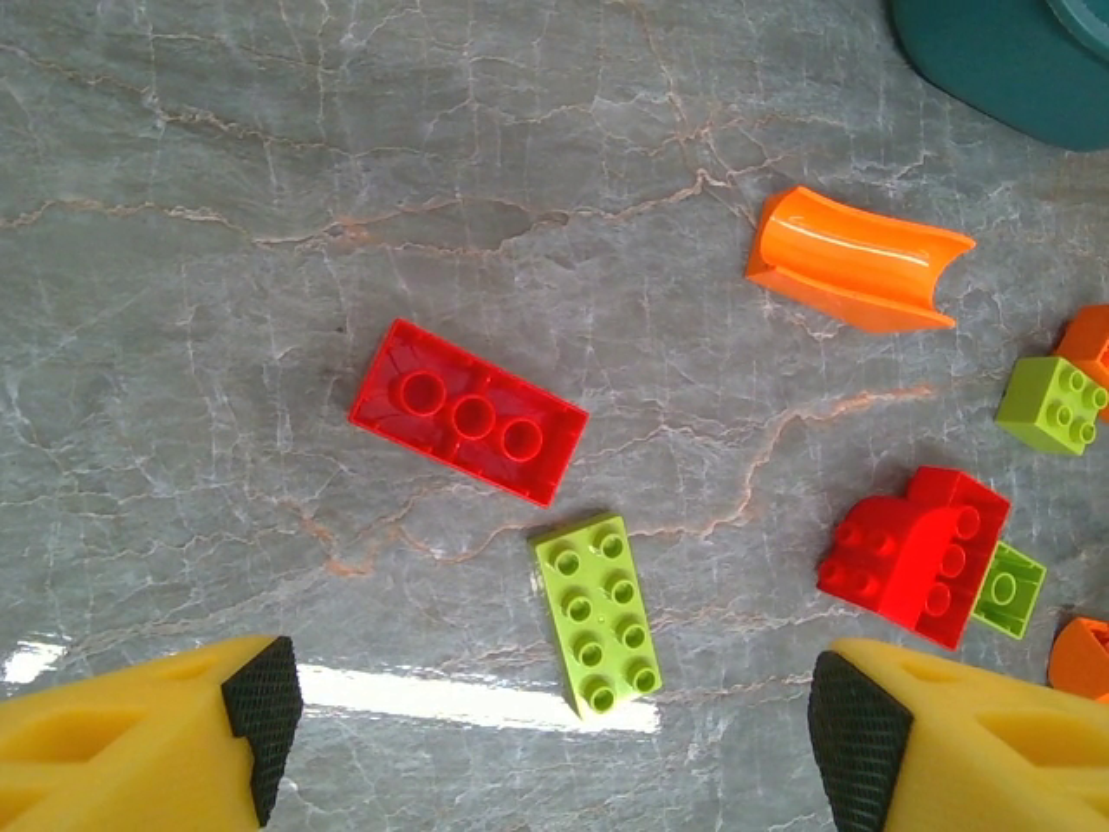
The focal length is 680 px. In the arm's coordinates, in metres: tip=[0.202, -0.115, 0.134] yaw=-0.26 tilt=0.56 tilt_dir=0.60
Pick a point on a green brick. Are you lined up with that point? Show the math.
Green brick: at (586, 567)
Where the gripper would land: (406, 518)
Offset right in the picture ~ 0.056 m
Offset up in the picture ~ -0.019 m
Picture right, in the arm's axes = (cos(yaw), sin(yaw)) = (cos(-0.26), sin(-0.26)) = (0.966, -0.257)
Picture up, in the arm's axes = (-sin(yaw), cos(yaw)) = (0.257, 0.966)
Move = offset right * picture right + offset up * picture up = 0.056 * (0.966, -0.257) + (-0.019) * (0.257, 0.966) = (0.049, -0.033) m
Goal = tip + move = (0.202, -0.115) + (0.049, -0.033) = (0.251, -0.148) m
Distance to move = sqrt(0.049**2 + (-0.033)**2) = 0.059 m
Lined up (within 0.02 m)? 0.059 >= 0.02, so no
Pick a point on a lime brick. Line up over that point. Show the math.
Lime brick: at (1052, 403)
Where the gripper would land: (406, 518)
Offset right in the picture ~ 0.262 m
Offset up in the picture ~ 0.029 m
Picture right, in the arm's axes = (cos(yaw), sin(yaw)) = (cos(-0.26), sin(-0.26)) = (0.966, -0.257)
Picture up, in the arm's axes = (-sin(yaw), cos(yaw)) = (0.257, 0.966)
Move = offset right * picture right + offset up * picture up = 0.262 * (0.966, -0.257) + 0.029 * (0.257, 0.966) = (0.261, -0.039) m
Goal = tip + move = (0.202, -0.115) + (0.261, -0.039) = (0.463, -0.154) m
Distance to move = sqrt(0.261**2 + (-0.039)**2) = 0.264 m
Lined up already (within 0.02 m)? 0.264 >= 0.02, so no
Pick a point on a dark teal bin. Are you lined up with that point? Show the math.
Dark teal bin: at (1026, 61)
Where the gripper would land: (406, 518)
Offset right in the picture ~ 0.210 m
Offset up in the picture ~ 0.150 m
Picture right, in the arm's axes = (cos(yaw), sin(yaw)) = (cos(-0.26), sin(-0.26)) = (0.966, -0.257)
Picture up, in the arm's axes = (-sin(yaw), cos(yaw)) = (0.257, 0.966)
Move = offset right * picture right + offset up * picture up = 0.210 * (0.966, -0.257) + 0.150 * (0.257, 0.966) = (0.241, 0.091) m
Goal = tip + move = (0.202, -0.115) + (0.241, 0.091) = (0.443, -0.024) m
Distance to move = sqrt(0.241**2 + 0.091**2) = 0.258 m
Lined up (within 0.02 m)? 0.258 >= 0.02, so no
